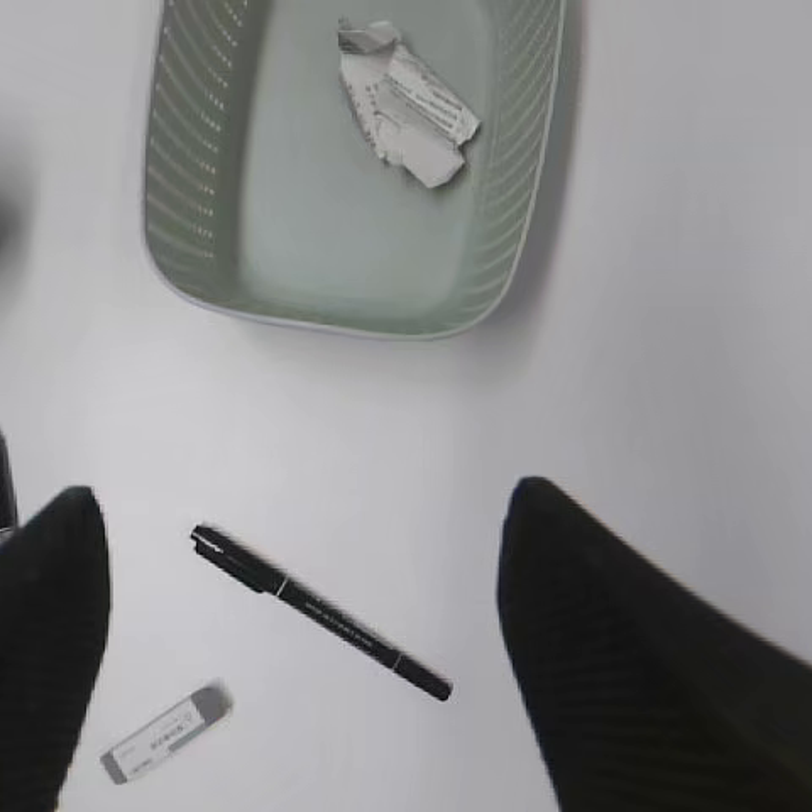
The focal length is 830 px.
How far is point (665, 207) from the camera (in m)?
0.39
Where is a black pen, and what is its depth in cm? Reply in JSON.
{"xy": [215, 545], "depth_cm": 38.9}
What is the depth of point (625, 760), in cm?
8.1
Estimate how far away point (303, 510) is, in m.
0.40
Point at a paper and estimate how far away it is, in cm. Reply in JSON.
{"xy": [418, 126], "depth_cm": 39.1}
